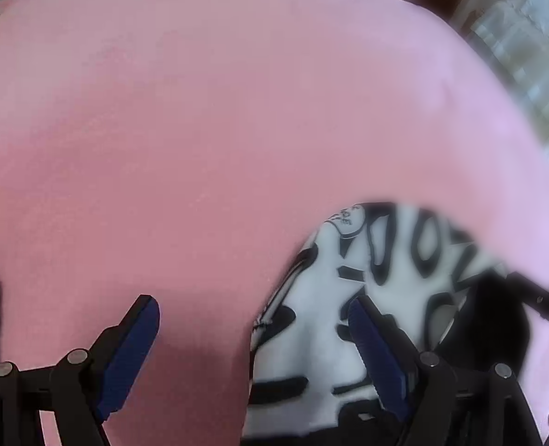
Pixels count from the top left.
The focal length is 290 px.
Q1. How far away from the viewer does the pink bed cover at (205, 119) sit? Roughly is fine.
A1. 28 centimeters

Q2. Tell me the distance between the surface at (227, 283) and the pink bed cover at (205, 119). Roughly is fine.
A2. 17 centimeters

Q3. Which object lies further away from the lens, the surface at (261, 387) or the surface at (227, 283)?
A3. the surface at (227, 283)

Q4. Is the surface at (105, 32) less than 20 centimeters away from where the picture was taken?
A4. no

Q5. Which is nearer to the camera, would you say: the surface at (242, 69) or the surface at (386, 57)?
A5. the surface at (242, 69)

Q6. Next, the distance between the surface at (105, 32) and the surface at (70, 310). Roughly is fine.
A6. 45 centimeters

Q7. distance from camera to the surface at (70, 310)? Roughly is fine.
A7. 17 centimeters

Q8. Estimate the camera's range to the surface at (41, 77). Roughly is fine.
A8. 28 centimeters

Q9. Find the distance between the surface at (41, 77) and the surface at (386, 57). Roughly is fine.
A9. 57 centimeters

